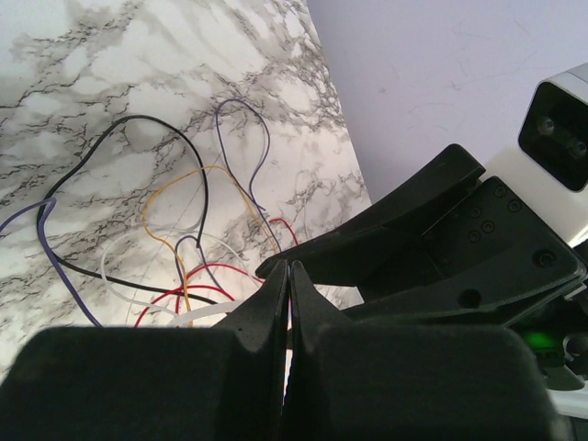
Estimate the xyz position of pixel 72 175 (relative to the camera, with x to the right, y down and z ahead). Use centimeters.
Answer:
(-14.5, -3.0, 23.3)

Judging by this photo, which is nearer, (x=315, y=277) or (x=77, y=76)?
(x=315, y=277)

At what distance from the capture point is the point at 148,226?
0.27 metres

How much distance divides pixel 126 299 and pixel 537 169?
0.25 m

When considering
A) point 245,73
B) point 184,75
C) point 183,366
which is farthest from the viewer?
point 245,73

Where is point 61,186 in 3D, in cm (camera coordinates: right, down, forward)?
(-14.8, -2.2, 22.6)

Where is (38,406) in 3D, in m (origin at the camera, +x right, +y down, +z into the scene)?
(-0.021, 0.015, 0.029)

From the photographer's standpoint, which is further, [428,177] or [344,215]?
[344,215]

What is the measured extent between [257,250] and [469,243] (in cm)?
24.2

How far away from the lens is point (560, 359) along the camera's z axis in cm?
16.1

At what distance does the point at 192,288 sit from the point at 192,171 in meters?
0.10

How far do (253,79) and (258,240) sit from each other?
193 millimetres

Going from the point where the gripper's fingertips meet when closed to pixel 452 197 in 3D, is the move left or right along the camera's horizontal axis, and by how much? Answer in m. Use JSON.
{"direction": "right", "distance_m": 0.086}

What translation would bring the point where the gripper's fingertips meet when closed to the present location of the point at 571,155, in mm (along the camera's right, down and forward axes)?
(124, -46, 1)

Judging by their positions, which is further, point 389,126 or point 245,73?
point 389,126

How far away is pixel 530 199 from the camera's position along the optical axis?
0.16m

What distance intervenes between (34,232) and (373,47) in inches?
24.13

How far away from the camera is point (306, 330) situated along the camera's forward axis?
0.07 metres

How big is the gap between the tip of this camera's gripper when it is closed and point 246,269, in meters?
0.21

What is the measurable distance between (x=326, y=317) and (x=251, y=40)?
1.409 ft

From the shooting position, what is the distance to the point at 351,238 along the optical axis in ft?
0.59

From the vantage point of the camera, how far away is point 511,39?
54.9cm

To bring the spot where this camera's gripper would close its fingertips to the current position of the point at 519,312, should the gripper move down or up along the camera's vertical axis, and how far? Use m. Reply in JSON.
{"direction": "down", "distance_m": 0.018}

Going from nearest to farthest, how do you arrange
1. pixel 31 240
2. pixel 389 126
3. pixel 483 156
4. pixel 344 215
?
pixel 31 240, pixel 344 215, pixel 483 156, pixel 389 126

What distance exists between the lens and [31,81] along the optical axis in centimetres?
22.3

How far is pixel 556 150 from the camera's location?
15.4 centimetres

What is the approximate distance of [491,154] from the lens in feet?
2.02
